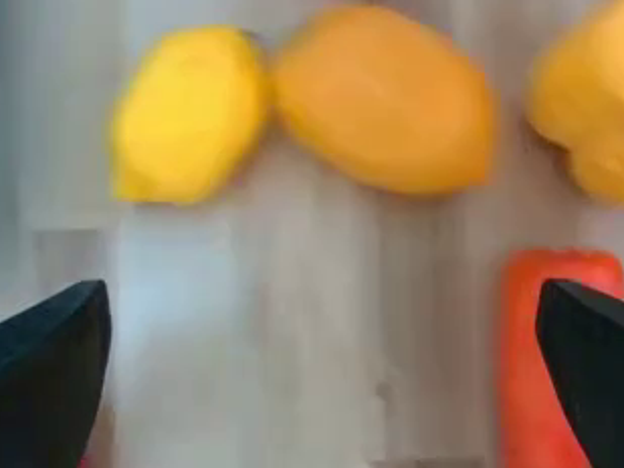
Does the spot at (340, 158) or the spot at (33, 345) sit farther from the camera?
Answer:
The spot at (340, 158).
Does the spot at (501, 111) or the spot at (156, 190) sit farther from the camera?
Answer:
The spot at (501, 111).
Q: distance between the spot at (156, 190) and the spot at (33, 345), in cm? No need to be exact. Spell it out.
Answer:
Thirteen centimetres.
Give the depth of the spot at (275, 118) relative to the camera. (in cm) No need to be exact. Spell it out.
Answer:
Twenty-five centimetres.
